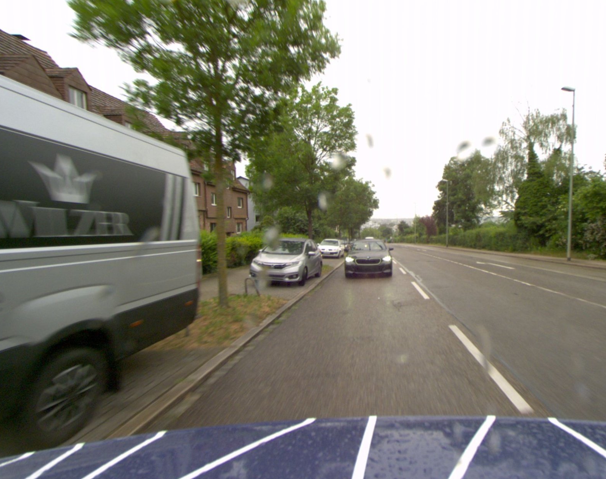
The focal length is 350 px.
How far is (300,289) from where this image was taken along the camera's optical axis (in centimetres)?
1153

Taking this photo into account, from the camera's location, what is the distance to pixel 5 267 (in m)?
2.68

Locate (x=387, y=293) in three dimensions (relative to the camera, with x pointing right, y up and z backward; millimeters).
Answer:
(2594, -1615, -10099)

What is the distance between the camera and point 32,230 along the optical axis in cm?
280

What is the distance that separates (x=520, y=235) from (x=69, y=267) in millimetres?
32688

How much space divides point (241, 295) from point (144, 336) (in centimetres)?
658

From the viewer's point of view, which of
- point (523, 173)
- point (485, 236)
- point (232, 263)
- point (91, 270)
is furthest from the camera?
point (485, 236)

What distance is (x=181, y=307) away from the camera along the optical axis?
4.59 m

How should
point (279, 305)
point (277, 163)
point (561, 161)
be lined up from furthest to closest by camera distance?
point (561, 161), point (277, 163), point (279, 305)

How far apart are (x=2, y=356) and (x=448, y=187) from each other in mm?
55209

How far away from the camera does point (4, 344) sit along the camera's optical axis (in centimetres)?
260

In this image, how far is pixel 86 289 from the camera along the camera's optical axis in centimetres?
319

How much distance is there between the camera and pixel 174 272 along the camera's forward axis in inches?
172

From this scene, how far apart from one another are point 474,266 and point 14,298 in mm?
18107

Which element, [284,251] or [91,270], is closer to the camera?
[91,270]

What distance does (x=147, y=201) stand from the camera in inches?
161

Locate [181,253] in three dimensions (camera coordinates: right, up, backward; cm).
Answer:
(-134, -16, -450)

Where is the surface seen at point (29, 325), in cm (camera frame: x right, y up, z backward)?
(-175, -57, -276)

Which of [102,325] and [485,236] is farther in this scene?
[485,236]

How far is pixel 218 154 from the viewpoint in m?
7.06

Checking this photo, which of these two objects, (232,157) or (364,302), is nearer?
(232,157)

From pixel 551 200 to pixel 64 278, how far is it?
106 feet

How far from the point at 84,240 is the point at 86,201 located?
1.08 feet
